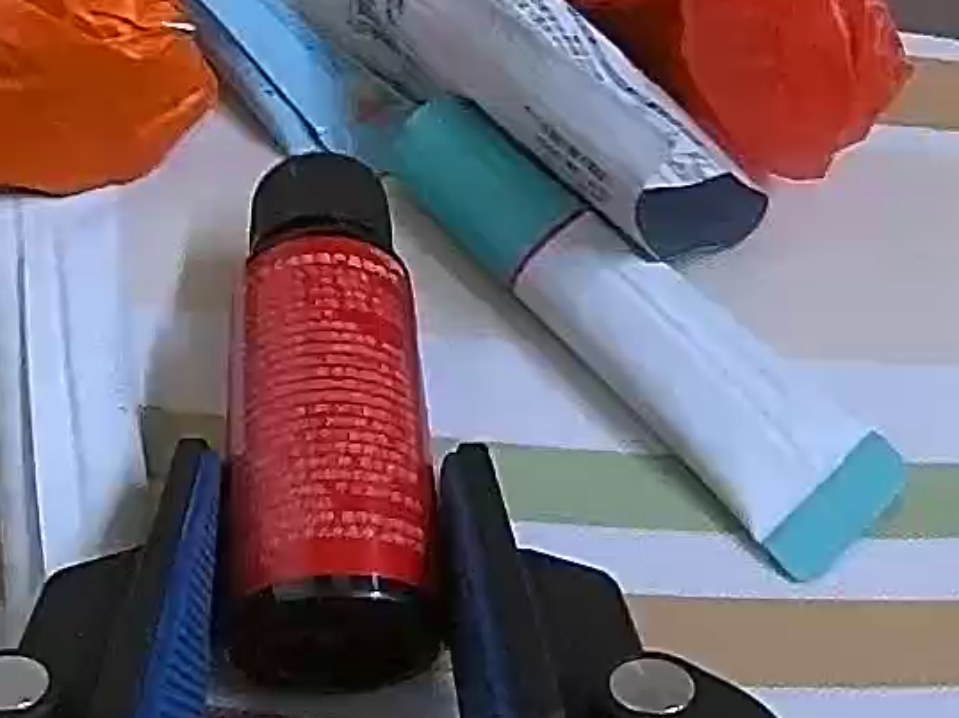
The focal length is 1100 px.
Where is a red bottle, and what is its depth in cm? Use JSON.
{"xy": [336, 414], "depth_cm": 11.9}
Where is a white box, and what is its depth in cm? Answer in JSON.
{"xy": [512, 38], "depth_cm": 15.7}
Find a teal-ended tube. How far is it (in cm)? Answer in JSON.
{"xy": [671, 339], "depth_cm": 14.1}
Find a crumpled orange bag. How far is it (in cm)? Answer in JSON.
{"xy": [66, 54], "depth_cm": 16.2}
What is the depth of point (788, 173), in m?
0.159
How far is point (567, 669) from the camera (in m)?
0.083
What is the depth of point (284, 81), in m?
0.186
